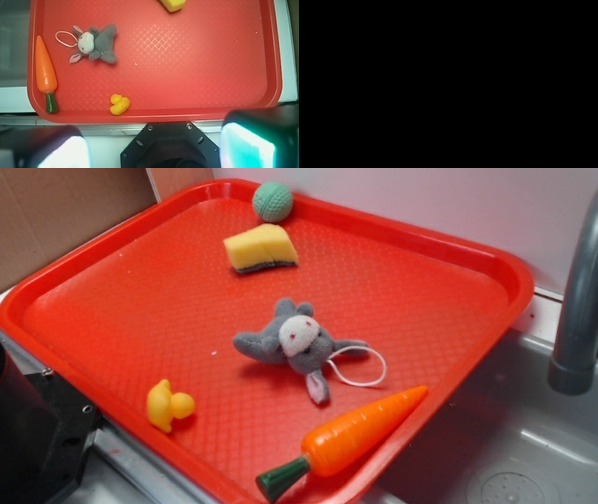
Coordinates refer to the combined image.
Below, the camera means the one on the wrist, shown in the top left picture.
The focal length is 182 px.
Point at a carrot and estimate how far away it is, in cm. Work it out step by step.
Location: (44, 71)
Edge pixels: (41, 37), (50, 113)
Span in the image = sqrt((50 - 41)^2 + (113 - 37)^2) = 77 px
Real span: about 12.1 cm
Distance = focal length * real span / span in the image = 182 * 12.1 / 77 = 28.6 cm
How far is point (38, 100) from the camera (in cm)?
27.0
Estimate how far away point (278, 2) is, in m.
0.314
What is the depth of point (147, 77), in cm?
29.0
